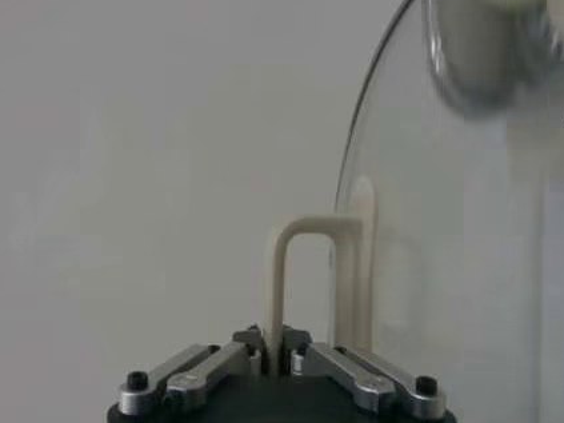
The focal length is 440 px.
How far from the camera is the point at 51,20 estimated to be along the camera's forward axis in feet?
1.830

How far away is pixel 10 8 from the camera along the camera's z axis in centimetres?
55.5

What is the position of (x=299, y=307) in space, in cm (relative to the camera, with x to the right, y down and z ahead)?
(2.1, 12.2, 55.9)

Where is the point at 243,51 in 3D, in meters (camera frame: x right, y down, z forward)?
(-0.050, -0.202, 0.560)

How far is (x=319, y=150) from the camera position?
561 millimetres

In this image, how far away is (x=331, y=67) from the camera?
561 mm

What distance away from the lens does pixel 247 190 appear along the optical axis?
56.0 centimetres

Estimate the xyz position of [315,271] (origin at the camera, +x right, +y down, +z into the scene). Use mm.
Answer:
(42, 77, 562)

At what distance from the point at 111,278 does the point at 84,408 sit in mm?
180

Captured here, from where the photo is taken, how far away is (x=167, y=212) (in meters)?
0.561

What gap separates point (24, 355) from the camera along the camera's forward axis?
559 mm

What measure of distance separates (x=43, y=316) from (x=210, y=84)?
37.8 cm

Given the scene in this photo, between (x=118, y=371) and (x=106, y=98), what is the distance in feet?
1.178

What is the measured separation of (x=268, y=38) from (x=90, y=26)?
23.3 cm

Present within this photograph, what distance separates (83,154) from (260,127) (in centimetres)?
23.5

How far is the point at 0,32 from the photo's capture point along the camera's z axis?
55.6cm

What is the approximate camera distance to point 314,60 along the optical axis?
1.838 ft

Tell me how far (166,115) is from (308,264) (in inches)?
10.44
